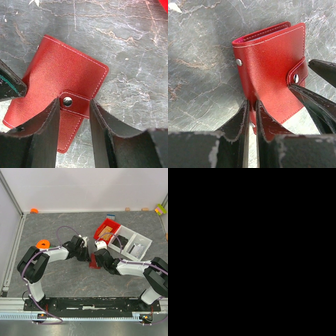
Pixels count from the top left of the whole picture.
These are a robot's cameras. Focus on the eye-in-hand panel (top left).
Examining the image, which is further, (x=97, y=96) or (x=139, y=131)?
(x=97, y=96)

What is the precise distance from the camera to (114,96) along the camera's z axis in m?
0.176

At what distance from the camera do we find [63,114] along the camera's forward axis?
15.5 cm

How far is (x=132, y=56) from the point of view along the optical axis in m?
0.177

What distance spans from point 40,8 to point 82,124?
14.2 cm

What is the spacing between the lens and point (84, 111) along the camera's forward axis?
0.157 meters

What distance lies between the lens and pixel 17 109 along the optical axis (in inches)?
6.17

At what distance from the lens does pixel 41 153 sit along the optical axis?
0.216 feet

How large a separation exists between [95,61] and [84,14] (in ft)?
0.195

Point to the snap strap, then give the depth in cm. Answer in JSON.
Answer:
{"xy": [76, 109], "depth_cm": 15.5}

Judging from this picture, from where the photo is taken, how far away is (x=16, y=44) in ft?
0.560

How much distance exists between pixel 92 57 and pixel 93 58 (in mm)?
17

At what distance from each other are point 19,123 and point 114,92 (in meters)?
0.111

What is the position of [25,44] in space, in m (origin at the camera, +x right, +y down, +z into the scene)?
(-0.068, -0.046, 0.171)

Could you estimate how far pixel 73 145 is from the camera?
0.175 m

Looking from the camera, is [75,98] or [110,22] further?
[110,22]

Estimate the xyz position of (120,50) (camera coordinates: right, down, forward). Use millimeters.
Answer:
(42, -39, 176)

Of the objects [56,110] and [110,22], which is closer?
[56,110]
